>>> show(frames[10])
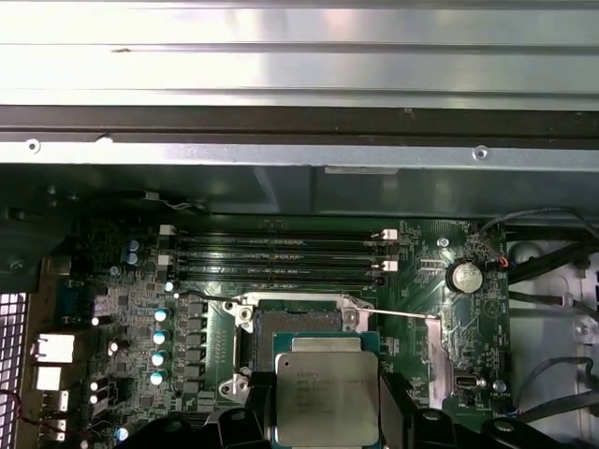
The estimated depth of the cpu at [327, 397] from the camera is 5.9 inches.
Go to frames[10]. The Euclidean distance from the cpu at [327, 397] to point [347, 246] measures 4.7 inches.
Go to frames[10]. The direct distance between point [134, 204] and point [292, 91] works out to 5.9 inches.
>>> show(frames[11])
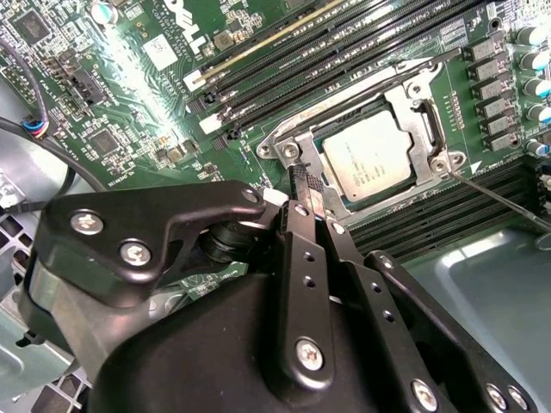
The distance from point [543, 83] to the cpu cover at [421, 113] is 2.3 inches.
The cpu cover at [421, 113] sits 6.9 inches from the camera.
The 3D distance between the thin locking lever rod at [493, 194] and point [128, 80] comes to 7.5 inches.
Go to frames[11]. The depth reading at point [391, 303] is 3.7 inches.
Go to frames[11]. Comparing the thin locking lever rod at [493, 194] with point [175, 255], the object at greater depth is the thin locking lever rod at [493, 194].
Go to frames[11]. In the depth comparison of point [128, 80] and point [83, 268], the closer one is point [83, 268].
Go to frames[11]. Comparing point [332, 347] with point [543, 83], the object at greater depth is point [543, 83].
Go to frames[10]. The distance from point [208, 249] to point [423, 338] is 6.2 inches.
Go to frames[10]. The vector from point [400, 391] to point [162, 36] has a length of 12.4 inches.
